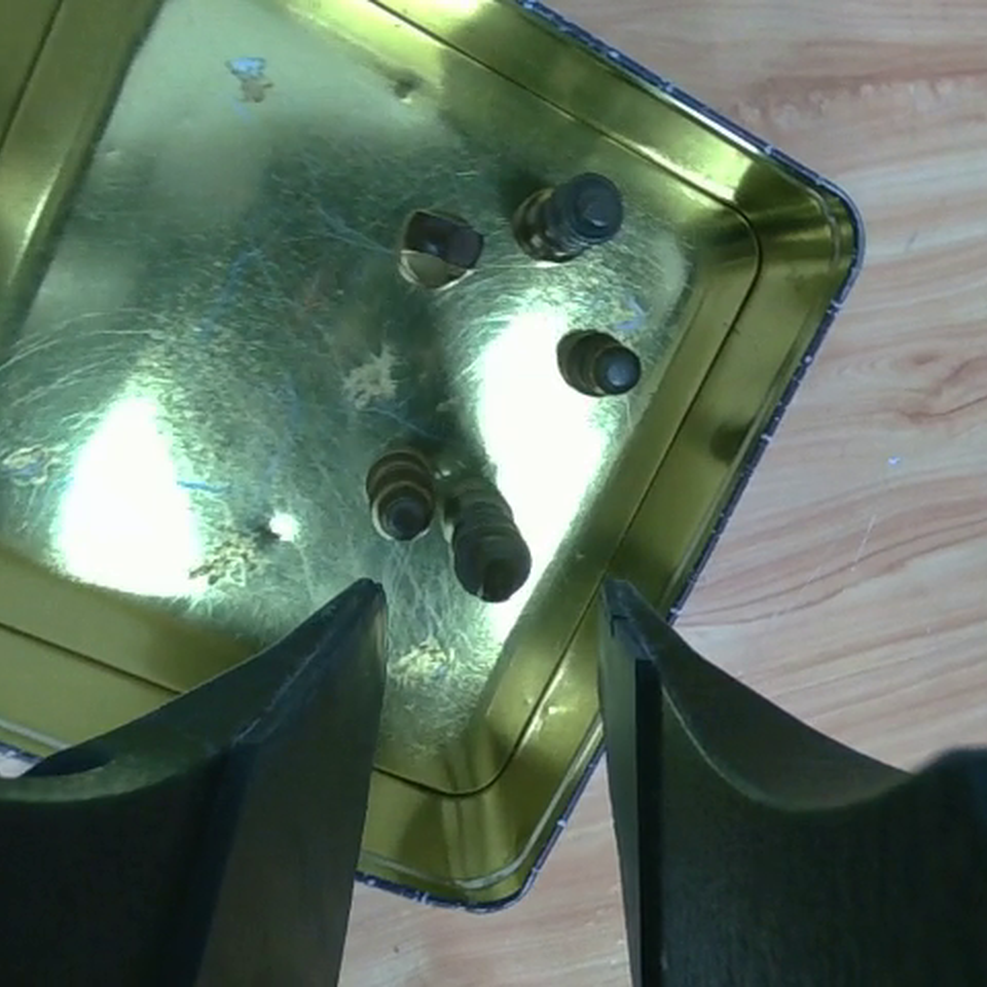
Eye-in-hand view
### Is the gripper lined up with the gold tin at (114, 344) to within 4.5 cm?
No

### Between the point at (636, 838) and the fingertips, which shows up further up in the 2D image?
The fingertips

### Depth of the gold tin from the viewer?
~20.3 cm

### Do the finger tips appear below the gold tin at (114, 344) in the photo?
Yes

